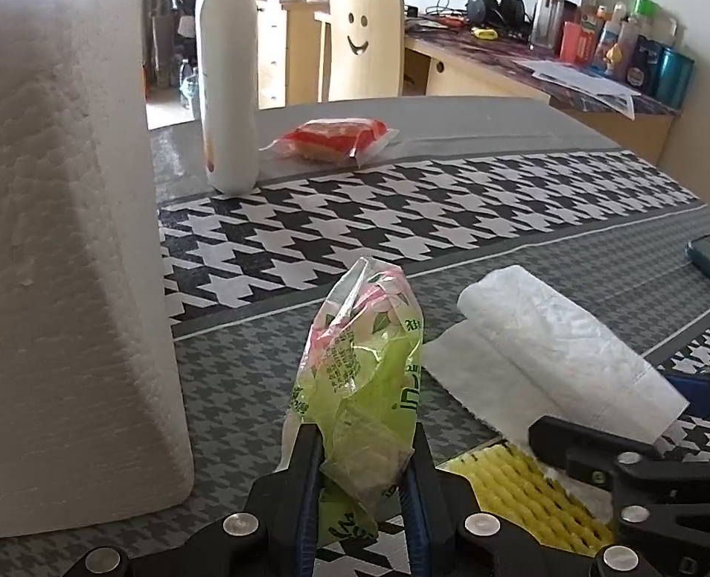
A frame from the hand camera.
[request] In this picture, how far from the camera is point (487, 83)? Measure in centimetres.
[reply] Approx. 76.8cm.
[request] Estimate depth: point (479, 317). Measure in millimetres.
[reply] Approx. 205mm.
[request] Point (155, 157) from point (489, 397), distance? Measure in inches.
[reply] Approx. 12.6in.
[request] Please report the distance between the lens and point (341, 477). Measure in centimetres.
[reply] Approx. 9.7cm.
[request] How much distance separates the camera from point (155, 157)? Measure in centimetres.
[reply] Approx. 34.9cm.
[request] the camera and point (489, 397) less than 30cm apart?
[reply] Yes.
